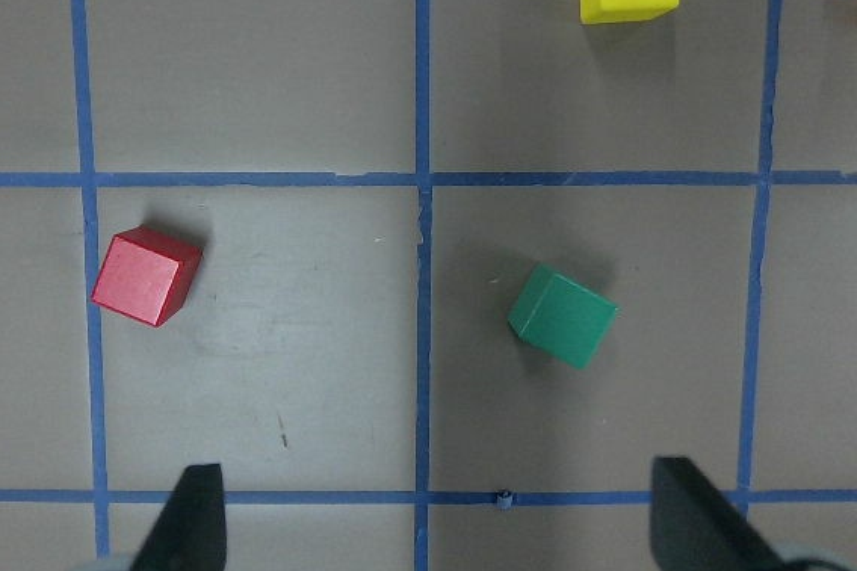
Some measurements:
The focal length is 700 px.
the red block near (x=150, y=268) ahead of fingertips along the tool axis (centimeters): 29.8
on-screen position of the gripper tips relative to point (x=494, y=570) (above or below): above
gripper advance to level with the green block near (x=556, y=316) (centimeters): 29.7
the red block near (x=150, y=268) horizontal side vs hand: left
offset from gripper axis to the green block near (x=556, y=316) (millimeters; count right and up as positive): (+103, -36)
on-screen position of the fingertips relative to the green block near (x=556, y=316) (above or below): below
